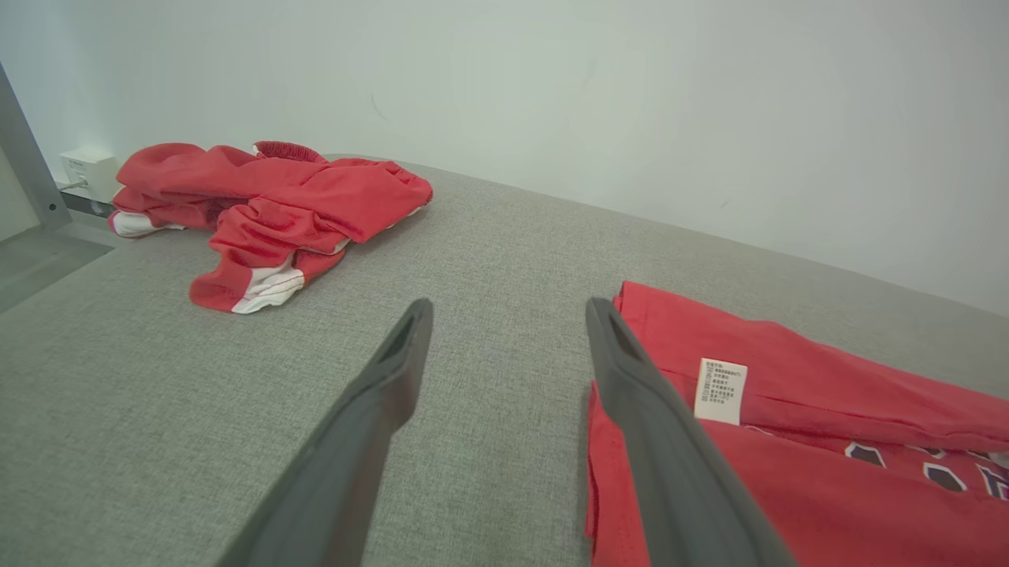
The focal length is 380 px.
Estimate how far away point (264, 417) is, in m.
0.183
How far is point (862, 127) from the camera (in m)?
0.515
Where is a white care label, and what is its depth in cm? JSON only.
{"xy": [723, 375], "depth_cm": 20.3}
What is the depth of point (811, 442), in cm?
20.8
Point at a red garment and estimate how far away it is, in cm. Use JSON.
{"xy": [860, 513], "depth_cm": 17.4}
